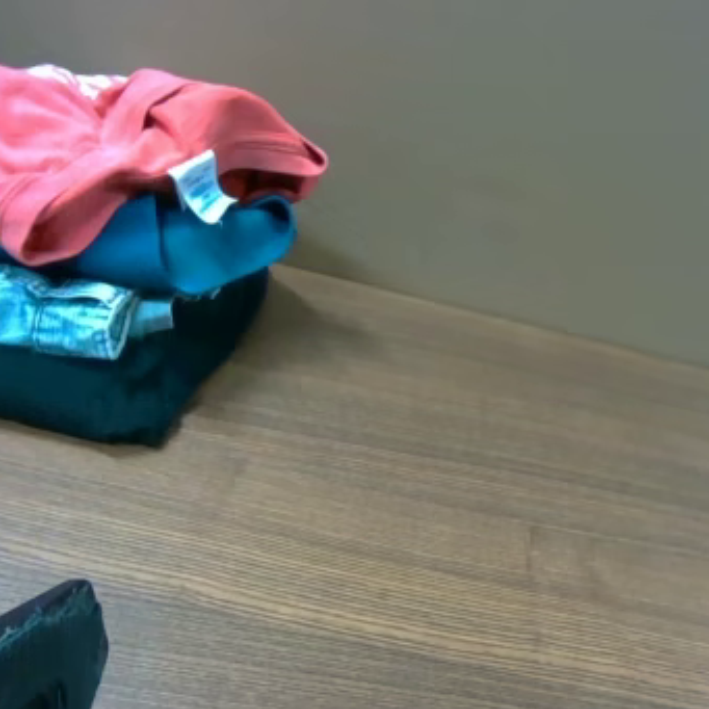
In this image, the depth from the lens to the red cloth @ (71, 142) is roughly 15 inches.
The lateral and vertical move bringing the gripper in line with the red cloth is 8 inches left and 1 inch up.
